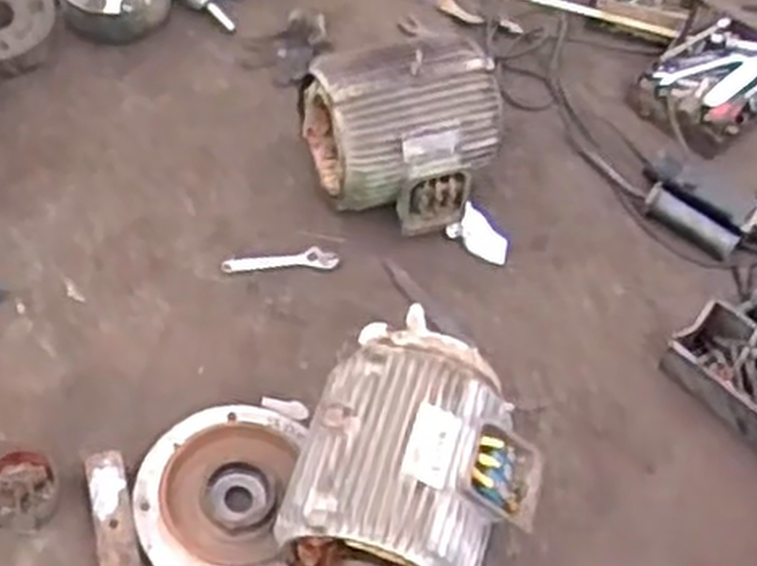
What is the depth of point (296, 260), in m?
1.770
